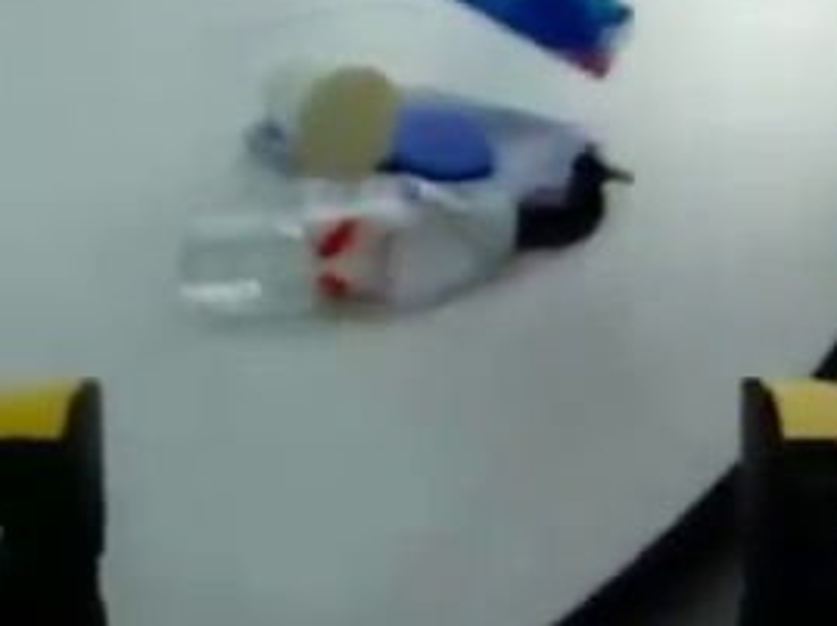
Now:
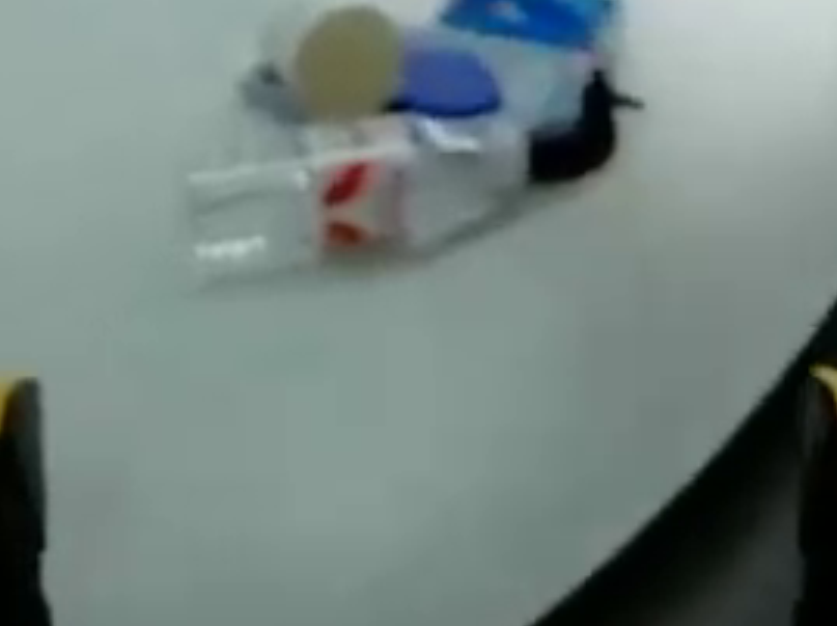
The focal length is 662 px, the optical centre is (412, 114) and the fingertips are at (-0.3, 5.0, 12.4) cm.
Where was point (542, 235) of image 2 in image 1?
[528, 297]
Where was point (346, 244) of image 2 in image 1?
[336, 296]
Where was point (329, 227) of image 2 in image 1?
[321, 278]
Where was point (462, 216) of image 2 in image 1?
[450, 275]
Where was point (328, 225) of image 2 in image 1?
[319, 277]
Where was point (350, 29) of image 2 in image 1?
[352, 89]
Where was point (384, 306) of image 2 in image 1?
[371, 357]
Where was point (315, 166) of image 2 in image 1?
[311, 220]
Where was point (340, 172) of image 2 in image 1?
[334, 227]
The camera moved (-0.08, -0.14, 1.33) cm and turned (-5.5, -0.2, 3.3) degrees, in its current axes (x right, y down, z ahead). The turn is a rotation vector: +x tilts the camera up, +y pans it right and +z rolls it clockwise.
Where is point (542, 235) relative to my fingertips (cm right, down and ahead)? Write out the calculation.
In image 1: (528, 297)
Lens distortion: too large to triangulate
Depth by eye: about 34.9 cm
Right of the camera: about 7.0 cm
Down from the camera: about 6.5 cm
From the fingertips = (right, down, depth) - fingertips = (7.0, 6.5, 34.9) - (-0.3, 5.0, 12.4) = (7.3, 1.5, 22.5) cm
Would closing now pinch that exact spot? no
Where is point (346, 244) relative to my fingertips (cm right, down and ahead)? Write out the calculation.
In image 1: (336, 296)
Lens distortion: too large to triangulate
Depth by eye: about 32.2 cm
Right of the camera = (x - centre x) * depth / focal length = (346 - 412) * 32.2 / 662 = -3.2 cm
Down from the camera = (y - centre y) * depth / focal length = (244 - 114) * 32.2 / 662 = 6.3 cm
From the fingertips = (right, down, depth) - fingertips = (-3.2, 6.3, 32.2) - (-0.3, 5.0, 12.4) = (-2.9, 1.3, 19.8) cm
Would closing now pinch that exact spot? no
